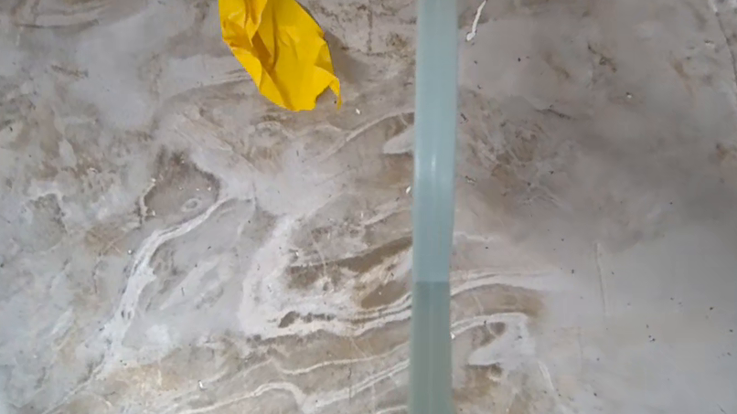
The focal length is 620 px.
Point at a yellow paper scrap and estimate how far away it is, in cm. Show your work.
Pixel: (273, 37)
Opposite edges: (244, 66), (312, 18)
Apparent size = √((312 − 244)² + (66 − 18)²) = 83 px
Real size ≈ 3.7 cm
Distance = focal length × real size ÷ apparent size = 620 × 3.7 ÷ 83 = 27.6 cm
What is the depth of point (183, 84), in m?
0.284
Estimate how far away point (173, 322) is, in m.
0.276
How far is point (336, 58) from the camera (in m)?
0.279
